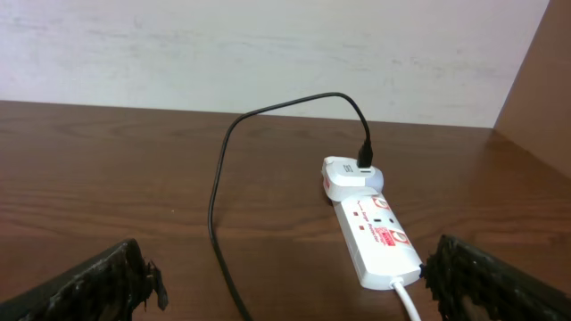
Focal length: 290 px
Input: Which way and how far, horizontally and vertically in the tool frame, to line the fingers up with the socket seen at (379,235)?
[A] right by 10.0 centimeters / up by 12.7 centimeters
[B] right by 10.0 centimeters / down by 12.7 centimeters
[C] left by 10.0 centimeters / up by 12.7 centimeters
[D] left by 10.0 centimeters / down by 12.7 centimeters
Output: [B]
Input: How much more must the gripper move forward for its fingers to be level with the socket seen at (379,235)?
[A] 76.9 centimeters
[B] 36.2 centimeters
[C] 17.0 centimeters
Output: [C]
